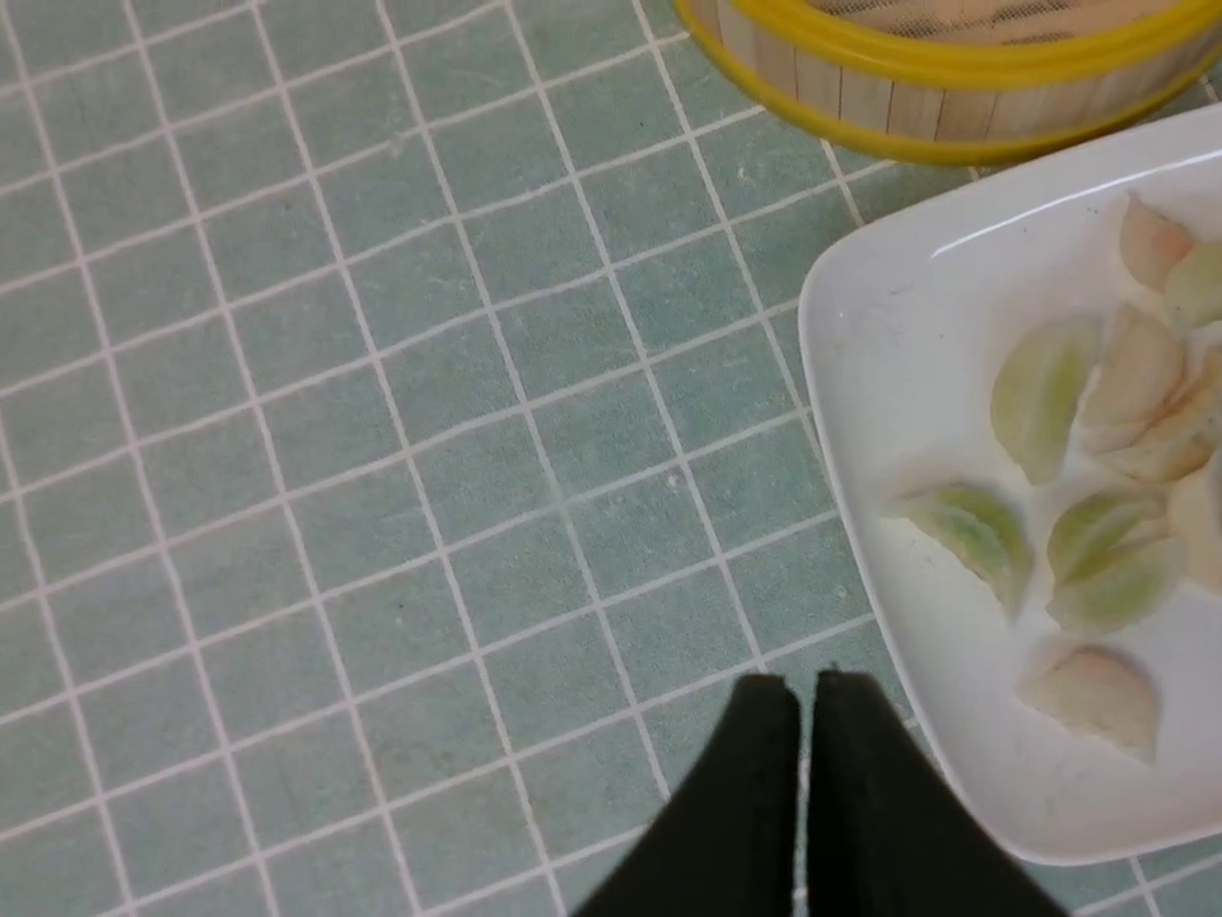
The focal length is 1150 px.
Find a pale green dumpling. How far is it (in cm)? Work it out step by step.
Location: (961, 513)
Edge pixels: (927, 490), (1028, 577)
Span in the image = sqrt((1028 - 927)^2 + (577 - 490)^2) = 133 px
Physical span: about 4.5 cm
Distance from the camera = focal length * physical span / span in the image = 1150 * 4.5 / 133 = 38.9 cm
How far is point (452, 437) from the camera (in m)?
0.42
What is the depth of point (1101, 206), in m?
0.41
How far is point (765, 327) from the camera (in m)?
0.42
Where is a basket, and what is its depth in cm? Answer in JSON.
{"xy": [933, 80], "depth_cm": 37.3}
